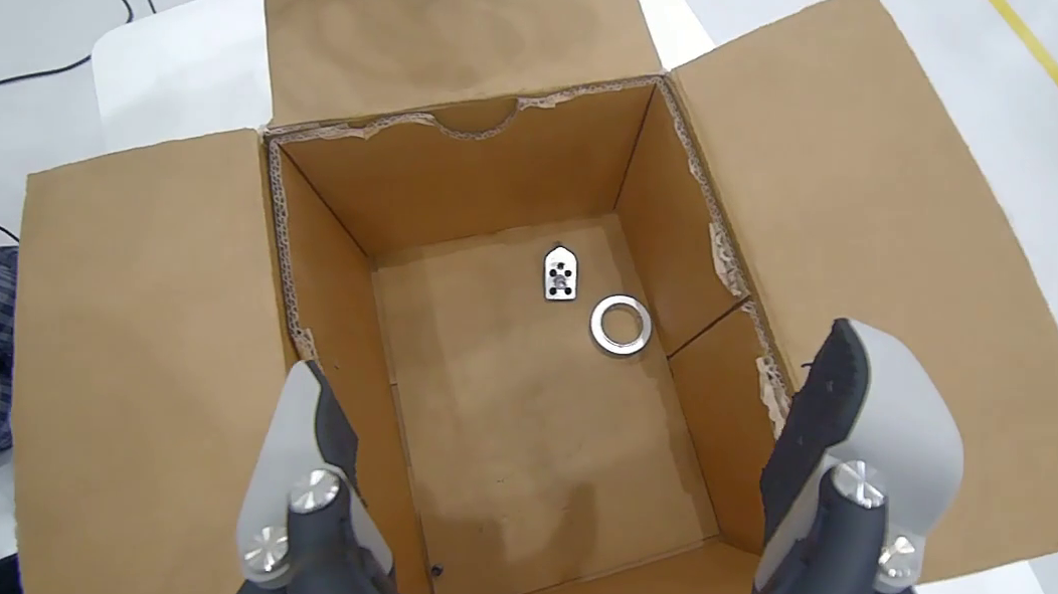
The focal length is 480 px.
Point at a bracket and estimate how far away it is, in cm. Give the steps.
Location: (558, 273)
Opposite edges: (561, 244), (561, 301)
Size in the image = 301 - 244 = 57 px
Real size ≈ 4.6 cm
Distance = focal length × real size / size in the image = 480 × 4.6 / 57 = 38.7 cm
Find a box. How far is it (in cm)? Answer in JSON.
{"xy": [142, 303], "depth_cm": 21.4}
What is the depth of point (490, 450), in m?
0.365
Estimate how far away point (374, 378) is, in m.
0.333
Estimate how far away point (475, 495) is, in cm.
35.6
